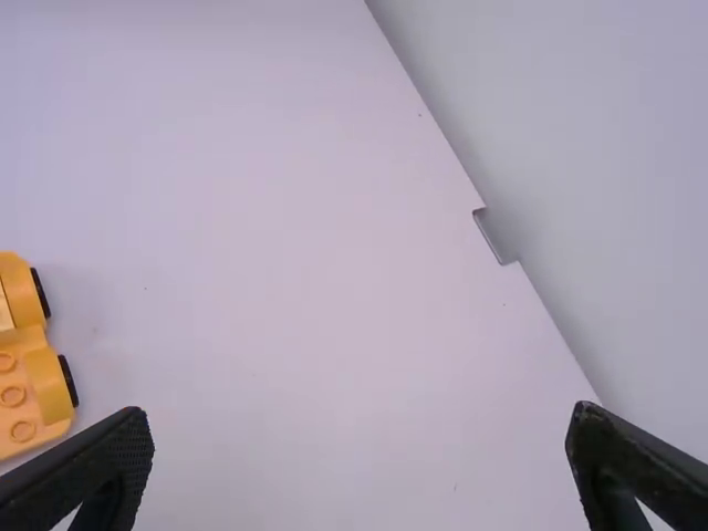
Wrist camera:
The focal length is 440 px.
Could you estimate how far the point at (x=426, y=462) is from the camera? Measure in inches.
It's about 11.7 inches away.
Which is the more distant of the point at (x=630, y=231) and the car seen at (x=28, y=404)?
That's the point at (x=630, y=231).
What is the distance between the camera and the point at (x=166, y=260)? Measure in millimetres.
That's 270 millimetres.
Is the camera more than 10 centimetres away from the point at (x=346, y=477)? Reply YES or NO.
YES
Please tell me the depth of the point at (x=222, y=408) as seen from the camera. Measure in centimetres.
Somewhere near 24.9 centimetres.
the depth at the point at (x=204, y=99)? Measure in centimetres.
The depth is 33.9 centimetres.
